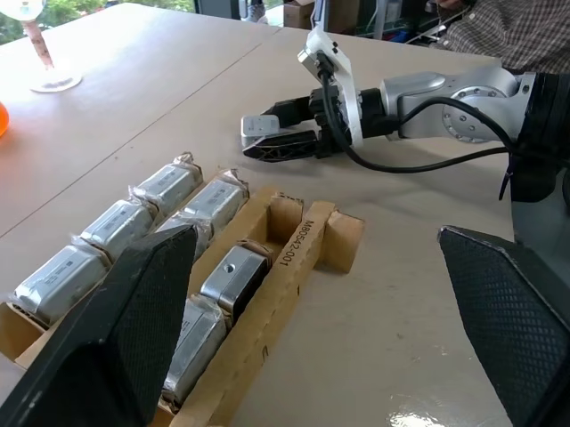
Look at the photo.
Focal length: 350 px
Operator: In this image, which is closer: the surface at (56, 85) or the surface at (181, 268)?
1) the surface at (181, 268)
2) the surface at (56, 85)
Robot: 1)
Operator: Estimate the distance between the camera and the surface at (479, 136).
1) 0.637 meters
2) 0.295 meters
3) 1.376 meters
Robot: 2)
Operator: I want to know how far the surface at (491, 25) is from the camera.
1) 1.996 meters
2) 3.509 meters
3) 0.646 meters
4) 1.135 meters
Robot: 4)
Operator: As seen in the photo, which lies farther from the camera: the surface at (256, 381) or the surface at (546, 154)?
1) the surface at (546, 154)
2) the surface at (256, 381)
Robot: 1)
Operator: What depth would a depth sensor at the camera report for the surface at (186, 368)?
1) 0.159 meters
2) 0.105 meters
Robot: 1)
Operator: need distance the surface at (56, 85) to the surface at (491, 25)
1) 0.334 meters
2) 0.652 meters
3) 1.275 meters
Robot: 3)
